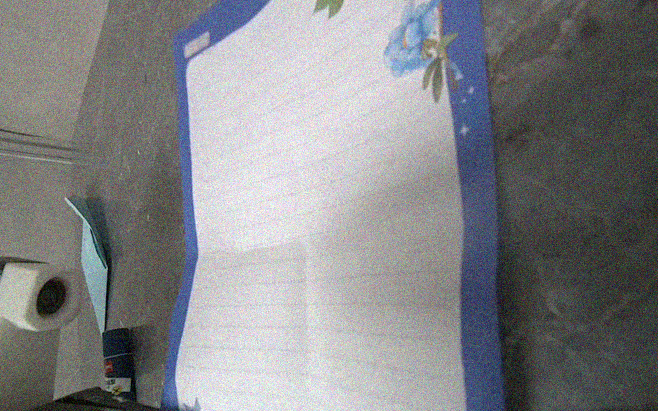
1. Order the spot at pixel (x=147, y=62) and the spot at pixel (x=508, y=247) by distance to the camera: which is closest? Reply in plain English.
Looks like the spot at pixel (x=508, y=247).
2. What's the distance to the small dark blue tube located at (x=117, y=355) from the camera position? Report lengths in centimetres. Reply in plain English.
Maybe 35.3 cm.
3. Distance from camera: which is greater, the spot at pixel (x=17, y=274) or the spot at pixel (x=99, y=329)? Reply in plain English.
Probably the spot at pixel (x=99, y=329).
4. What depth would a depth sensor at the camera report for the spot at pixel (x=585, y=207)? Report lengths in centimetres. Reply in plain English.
The camera is 8.5 cm from the spot at pixel (x=585, y=207).
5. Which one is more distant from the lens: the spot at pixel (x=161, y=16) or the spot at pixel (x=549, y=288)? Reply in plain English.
The more distant is the spot at pixel (x=161, y=16).
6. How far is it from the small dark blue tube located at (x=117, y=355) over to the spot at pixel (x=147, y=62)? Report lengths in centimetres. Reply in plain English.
Around 27.1 cm, point to point.
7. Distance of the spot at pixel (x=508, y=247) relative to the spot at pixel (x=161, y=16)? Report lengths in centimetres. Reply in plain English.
Approximately 33.7 cm.
